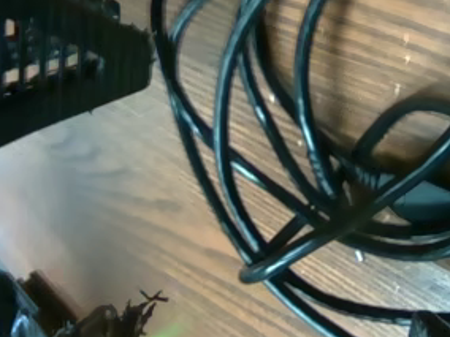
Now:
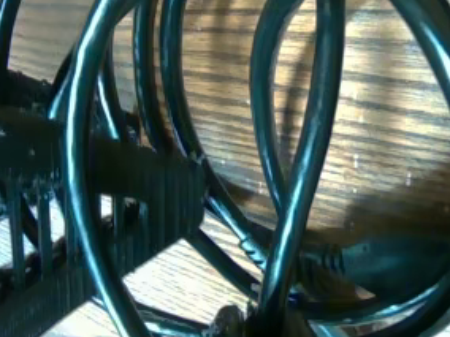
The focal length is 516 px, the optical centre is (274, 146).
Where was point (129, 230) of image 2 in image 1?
on the gripper
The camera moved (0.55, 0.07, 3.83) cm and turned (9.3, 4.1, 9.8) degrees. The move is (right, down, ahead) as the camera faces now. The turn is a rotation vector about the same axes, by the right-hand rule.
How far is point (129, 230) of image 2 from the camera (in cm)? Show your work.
Same point in image 1: it moves with the camera, so can't triangulate
Depth by eye ≈ 10.8 cm
